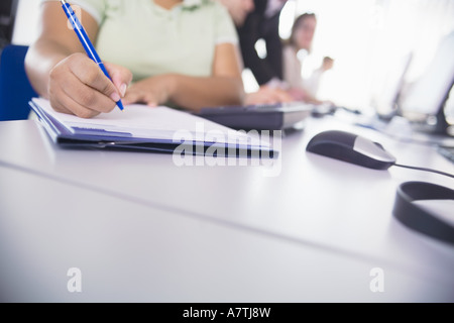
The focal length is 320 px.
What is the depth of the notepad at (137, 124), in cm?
32.8
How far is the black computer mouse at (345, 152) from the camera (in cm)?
40.7
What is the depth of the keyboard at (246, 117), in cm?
53.3
